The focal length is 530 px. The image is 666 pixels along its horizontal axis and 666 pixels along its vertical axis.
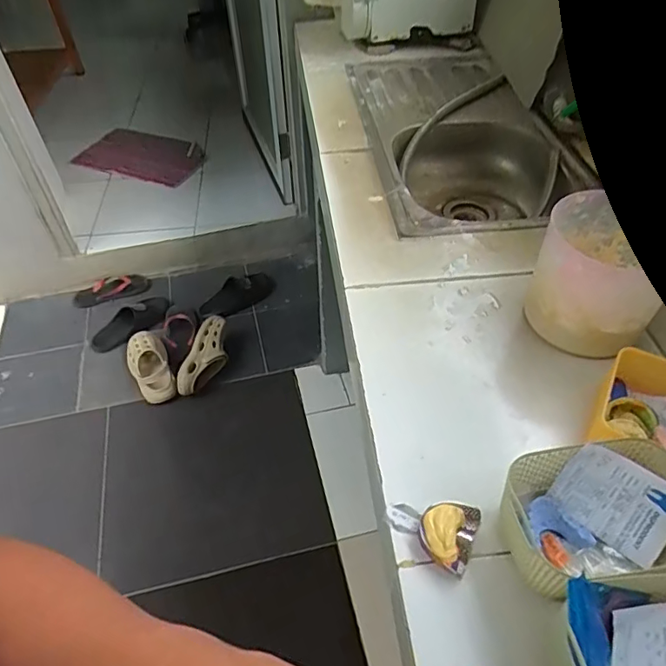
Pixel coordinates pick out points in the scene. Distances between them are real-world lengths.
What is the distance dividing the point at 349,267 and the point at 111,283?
1.545m

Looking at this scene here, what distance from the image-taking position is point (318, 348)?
1.791 meters

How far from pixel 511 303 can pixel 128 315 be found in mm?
1522

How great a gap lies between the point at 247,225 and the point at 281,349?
63.9 cm

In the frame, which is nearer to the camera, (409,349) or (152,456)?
(409,349)

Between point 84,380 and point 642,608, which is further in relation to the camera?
point 84,380

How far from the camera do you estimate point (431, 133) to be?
3.755 ft

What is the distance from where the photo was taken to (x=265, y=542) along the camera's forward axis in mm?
1512

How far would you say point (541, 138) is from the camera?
108.6cm

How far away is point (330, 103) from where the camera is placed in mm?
1205

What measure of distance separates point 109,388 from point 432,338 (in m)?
1.348

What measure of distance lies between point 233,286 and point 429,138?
1.107 m

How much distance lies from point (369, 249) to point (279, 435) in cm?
95.2

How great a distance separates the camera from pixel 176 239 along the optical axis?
2115mm

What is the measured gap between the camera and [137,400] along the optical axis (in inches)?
66.93

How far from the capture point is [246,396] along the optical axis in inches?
68.21

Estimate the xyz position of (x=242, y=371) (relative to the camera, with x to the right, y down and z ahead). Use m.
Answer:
(-0.306, 0.130, 1.783)

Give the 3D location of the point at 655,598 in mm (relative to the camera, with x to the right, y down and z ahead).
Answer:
(275, 226, 451)

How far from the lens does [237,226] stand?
7.071 feet

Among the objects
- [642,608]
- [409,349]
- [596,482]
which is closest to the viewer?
[642,608]

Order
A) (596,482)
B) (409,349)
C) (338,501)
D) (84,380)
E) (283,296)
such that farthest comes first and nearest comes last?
(283,296) → (84,380) → (338,501) → (409,349) → (596,482)

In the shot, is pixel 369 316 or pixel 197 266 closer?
pixel 369 316

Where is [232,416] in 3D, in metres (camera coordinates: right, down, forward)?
(-0.321, 0.265, 1.692)
